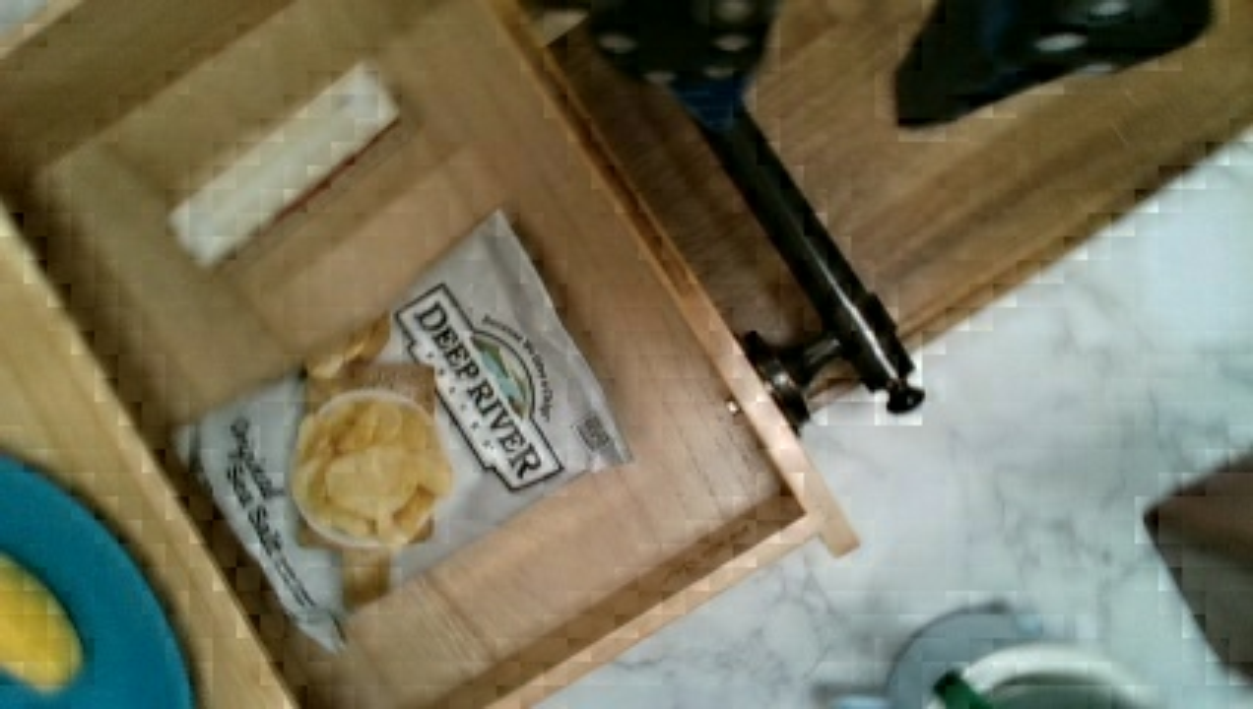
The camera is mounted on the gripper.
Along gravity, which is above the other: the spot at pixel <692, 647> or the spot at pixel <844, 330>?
The spot at pixel <844, 330>
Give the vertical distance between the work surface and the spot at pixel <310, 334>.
Approx. 3.5 centimeters
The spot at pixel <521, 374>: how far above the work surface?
Approx. 5.8 centimeters
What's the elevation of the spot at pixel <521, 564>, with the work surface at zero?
Approx. 3.4 centimeters
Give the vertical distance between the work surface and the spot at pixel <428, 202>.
Approx. 3.2 centimeters
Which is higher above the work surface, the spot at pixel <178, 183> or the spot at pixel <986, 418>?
The spot at pixel <178, 183>
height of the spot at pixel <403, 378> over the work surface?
Approx. 6.8 centimeters
